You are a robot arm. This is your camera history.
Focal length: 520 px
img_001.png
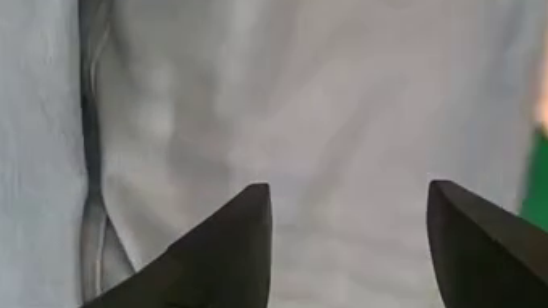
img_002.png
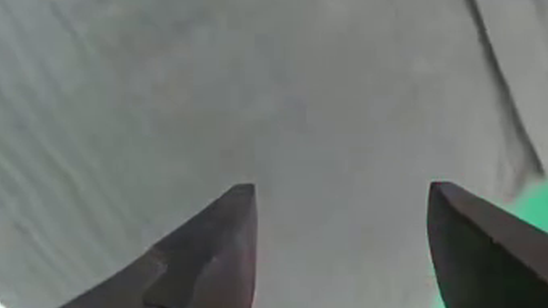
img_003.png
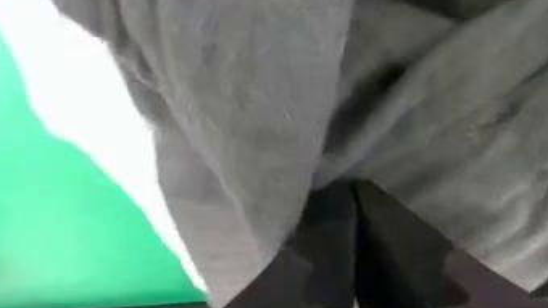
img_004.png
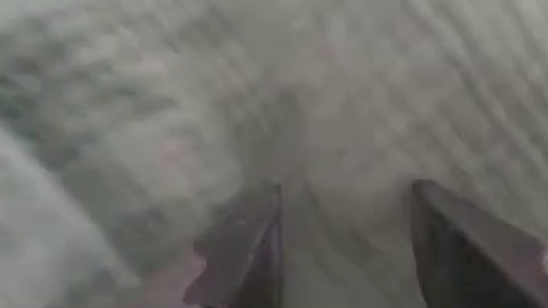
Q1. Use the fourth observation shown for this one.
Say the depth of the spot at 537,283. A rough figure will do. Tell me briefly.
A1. Roughly 64mm.

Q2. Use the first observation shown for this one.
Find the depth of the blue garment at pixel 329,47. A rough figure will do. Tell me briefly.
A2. Close to 264mm.

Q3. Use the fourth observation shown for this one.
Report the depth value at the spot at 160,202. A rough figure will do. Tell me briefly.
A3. Its depth is about 114mm.

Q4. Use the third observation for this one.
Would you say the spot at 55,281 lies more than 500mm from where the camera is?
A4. no

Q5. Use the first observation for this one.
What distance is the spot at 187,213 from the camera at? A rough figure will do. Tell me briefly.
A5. Maybe 273mm.

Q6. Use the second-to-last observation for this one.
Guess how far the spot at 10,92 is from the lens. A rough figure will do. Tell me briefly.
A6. 210mm, roughly.

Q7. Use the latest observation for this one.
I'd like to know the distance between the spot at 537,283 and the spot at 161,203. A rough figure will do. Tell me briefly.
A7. Around 76mm.

